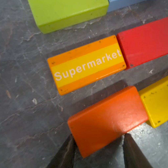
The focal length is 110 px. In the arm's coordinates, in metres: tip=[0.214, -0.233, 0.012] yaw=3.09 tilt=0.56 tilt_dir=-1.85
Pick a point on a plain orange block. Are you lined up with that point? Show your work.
Plain orange block: at (108, 120)
Where the gripper would land: (98, 142)
Gap right in the picture: about 0.006 m
Gap up in the picture: about 0.019 m
Picture right, in the arm's axes = (cos(yaw), sin(yaw)) = (cos(3.09), sin(3.09)) = (-0.999, 0.052)
Picture up, in the arm's axes = (-sin(yaw), cos(yaw)) = (-0.052, -0.999)
Move = gap right * picture right + gap up * picture up = 0.006 * (-0.999, 0.052) + 0.019 * (-0.052, -0.999) = (-0.007, -0.019) m
New position = tip + move = (0.214, -0.233) + (-0.007, -0.019) = (0.207, -0.252) m
Length of the move = sqrt((-0.007)^2 + (-0.019)^2) = 0.02025 m
Lined up (within 0.02 m)? 0.02025 >= 0.02, so no
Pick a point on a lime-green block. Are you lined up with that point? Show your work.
Lime-green block: at (67, 6)
Where the gripper would land: (98, 142)
Gap right in the picture: about -0.025 m
Gap up in the picture: about 0.105 m
Picture right, in the arm's axes = (cos(yaw), sin(yaw)) = (cos(3.09), sin(3.09)) = (-0.999, 0.052)
Picture up, in the arm's axes = (-sin(yaw), cos(yaw)) = (-0.052, -0.999)
Move = gap right * picture right + gap up * picture up = -0.025 * (-0.999, 0.052) + 0.105 * (-0.052, -0.999) = (0.020, -0.106) m
New position = tip + move = (0.214, -0.233) + (0.020, -0.106) = (0.234, -0.339) m
Length of the move = sqrt(0.020^2 + (-0.106)^2) = 0.108 m
Lined up (within 0.02 m)? 0.108 >= 0.02, so no
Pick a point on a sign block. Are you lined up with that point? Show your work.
Sign block: at (85, 66)
Where the gripper would land: (98, 142)
Gap right in the picture: about -0.011 m
Gap up in the picture: about 0.060 m
Picture right, in the arm's axes = (cos(yaw), sin(yaw)) = (cos(3.09), sin(3.09)) = (-0.999, 0.052)
Picture up, in the arm's axes = (-sin(yaw), cos(yaw)) = (-0.052, -0.999)
Move = gap right * picture right + gap up * picture up = -0.011 * (-0.999, 0.052) + 0.060 * (-0.052, -0.999) = (0.008, -0.061) m
New position = tip + move = (0.214, -0.233) + (0.008, -0.061) = (0.222, -0.294) m
Length of the move = sqrt(0.008^2 + (-0.061)^2) = 0.062 m
Lined up (within 0.02 m)? 0.062 >= 0.02, so no
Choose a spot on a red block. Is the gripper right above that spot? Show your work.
Red block: at (152, 40)
Where the gripper would land: (98, 142)
Gap right in the picture: about 0.047 m
Gap up in the picture: about 0.083 m
Picture right, in the arm's axes = (cos(yaw), sin(yaw)) = (cos(3.09), sin(3.09)) = (-0.999, 0.052)
Picture up, in the arm's axes = (-sin(yaw), cos(yaw)) = (-0.052, -0.999)
Move = gap right * picture right + gap up * picture up = 0.047 * (-0.999, 0.052) + 0.083 * (-0.052, -0.999) = (-0.051, -0.080) m
New position = tip + move = (0.214, -0.233) + (-0.051, -0.080) = (0.163, -0.313) m
Length of the move = sqrt((-0.051)^2 + (-0.080)^2) = 0.095 m
Lined up (within 0.02 m)? 0.095 >= 0.02, so no
